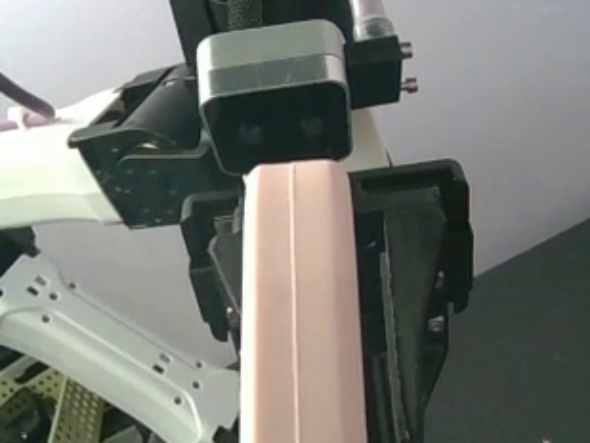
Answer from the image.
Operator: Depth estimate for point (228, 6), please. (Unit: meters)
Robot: 0.28 m.
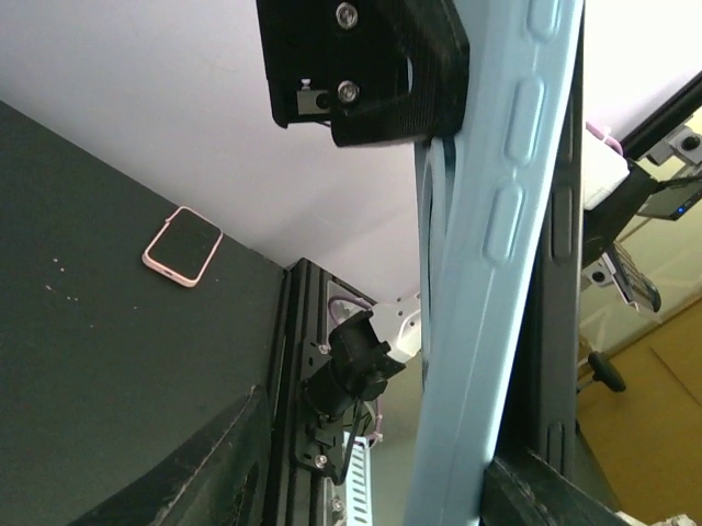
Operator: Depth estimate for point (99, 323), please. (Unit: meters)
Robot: 0.44 m.
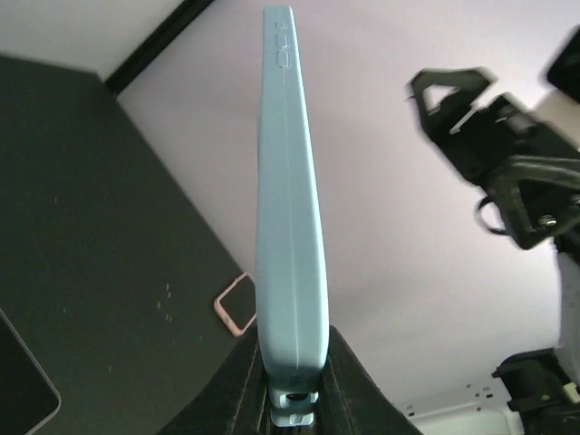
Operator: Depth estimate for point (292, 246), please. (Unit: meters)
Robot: 0.07 m.
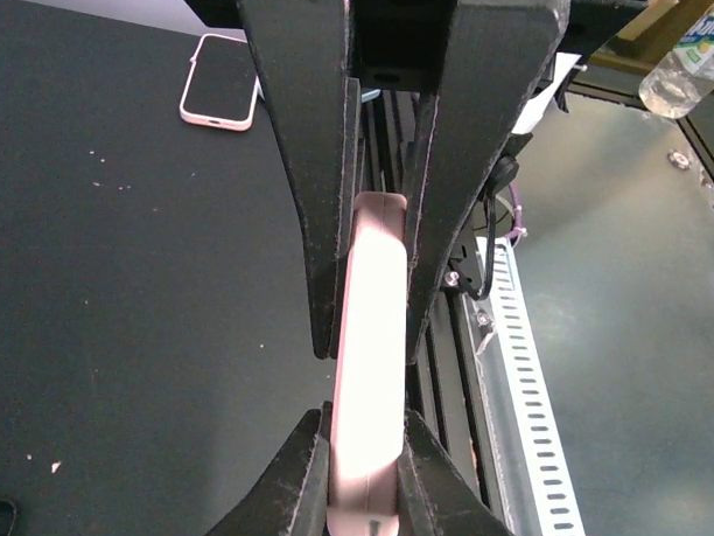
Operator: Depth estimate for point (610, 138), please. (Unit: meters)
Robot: 0.69 m.
